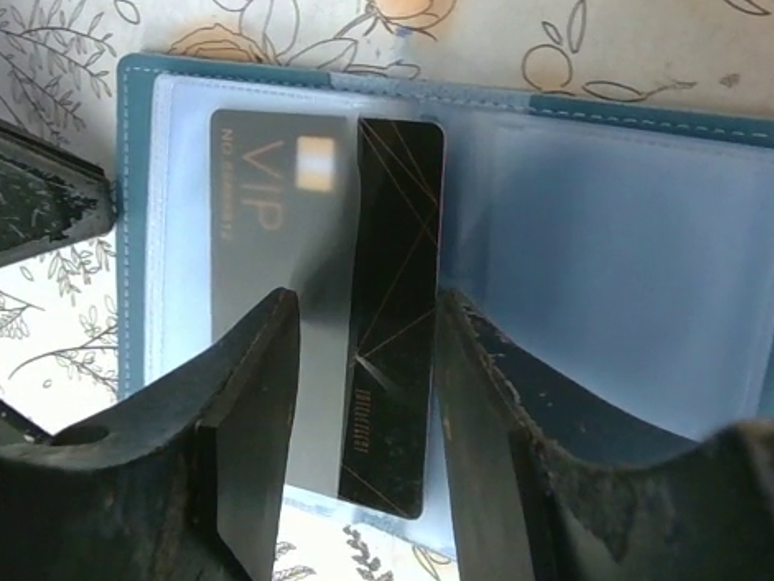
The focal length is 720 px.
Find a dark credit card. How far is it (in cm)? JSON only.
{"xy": [397, 308], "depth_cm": 14.6}
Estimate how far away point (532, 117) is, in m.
0.135
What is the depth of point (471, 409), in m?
0.094
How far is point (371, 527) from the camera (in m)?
0.173
